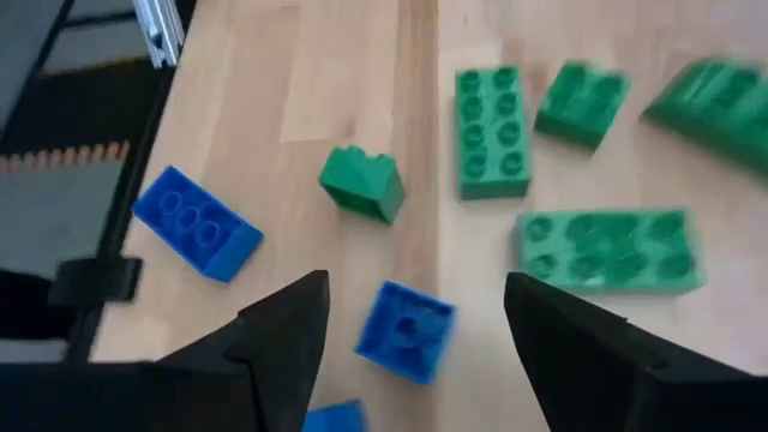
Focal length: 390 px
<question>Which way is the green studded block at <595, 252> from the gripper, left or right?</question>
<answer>right</answer>
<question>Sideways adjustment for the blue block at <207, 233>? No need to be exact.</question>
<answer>left by 10 cm</answer>
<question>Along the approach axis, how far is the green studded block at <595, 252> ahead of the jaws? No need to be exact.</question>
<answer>~4 cm</answer>
